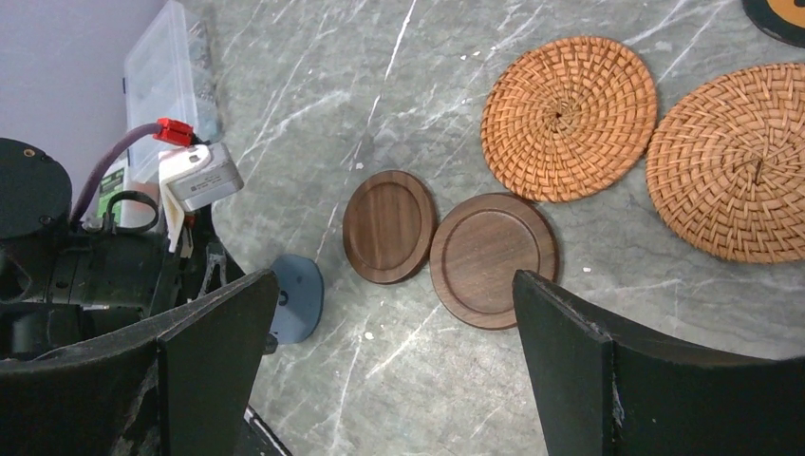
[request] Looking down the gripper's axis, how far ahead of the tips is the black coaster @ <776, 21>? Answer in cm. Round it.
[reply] 13cm
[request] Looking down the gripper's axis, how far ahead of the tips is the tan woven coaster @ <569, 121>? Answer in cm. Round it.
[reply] 13cm
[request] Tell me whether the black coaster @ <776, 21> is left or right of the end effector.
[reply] Right
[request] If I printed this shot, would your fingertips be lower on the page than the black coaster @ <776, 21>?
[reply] Yes
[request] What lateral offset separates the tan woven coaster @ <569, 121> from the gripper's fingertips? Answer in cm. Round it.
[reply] Right: 10cm
